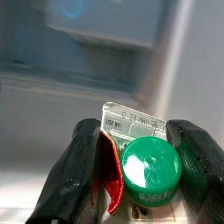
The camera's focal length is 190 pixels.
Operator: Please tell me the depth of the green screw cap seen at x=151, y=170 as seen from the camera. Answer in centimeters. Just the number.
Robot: 7.2
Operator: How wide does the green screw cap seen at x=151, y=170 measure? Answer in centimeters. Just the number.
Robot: 2.3
